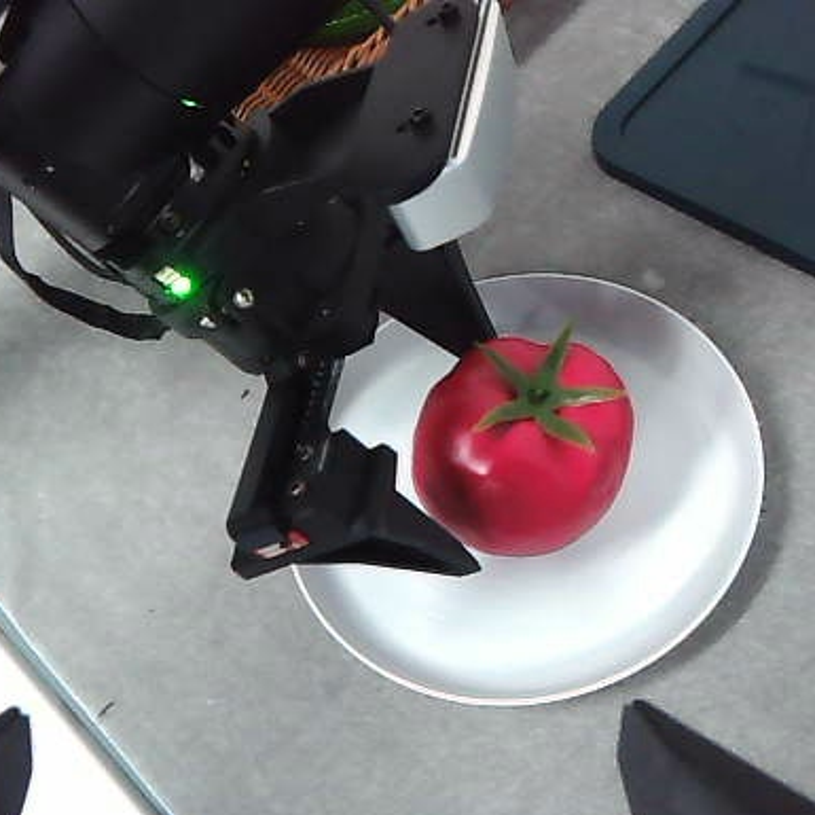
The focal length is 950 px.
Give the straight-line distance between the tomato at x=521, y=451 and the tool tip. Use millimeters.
197 mm
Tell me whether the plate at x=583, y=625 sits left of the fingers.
no
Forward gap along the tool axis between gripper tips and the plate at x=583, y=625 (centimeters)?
21.0 cm
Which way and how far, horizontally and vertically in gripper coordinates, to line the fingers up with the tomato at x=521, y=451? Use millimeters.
right 62 mm, down 22 mm
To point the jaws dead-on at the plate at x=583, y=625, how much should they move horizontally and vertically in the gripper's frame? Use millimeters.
right 95 mm, down 98 mm
